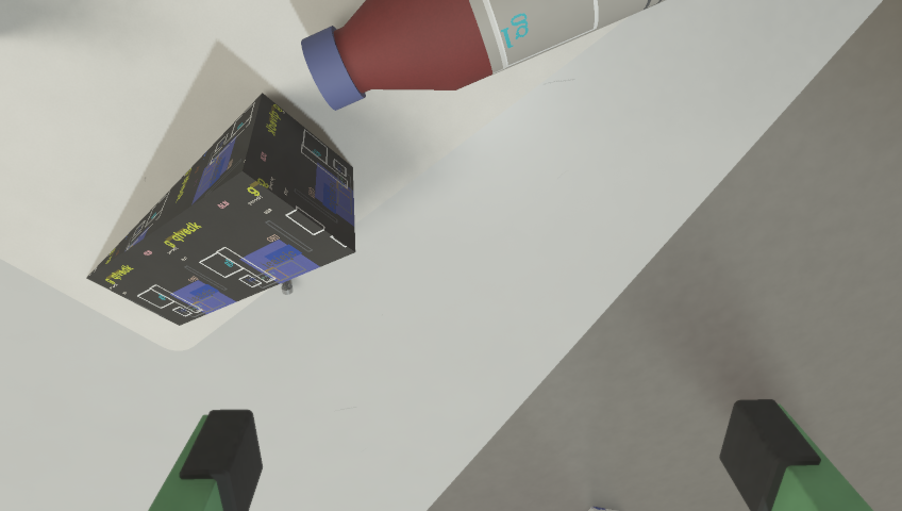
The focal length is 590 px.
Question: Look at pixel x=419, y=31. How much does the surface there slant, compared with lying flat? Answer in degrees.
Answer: About 29 degrees

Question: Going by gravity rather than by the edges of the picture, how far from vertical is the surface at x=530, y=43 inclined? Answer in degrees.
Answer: About 60 degrees

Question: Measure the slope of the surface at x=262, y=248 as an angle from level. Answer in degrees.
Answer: About 25 degrees

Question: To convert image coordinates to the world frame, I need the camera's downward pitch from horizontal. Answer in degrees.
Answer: About 50 degrees

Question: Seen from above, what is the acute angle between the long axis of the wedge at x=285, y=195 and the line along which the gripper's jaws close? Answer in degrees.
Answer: About 42 degrees

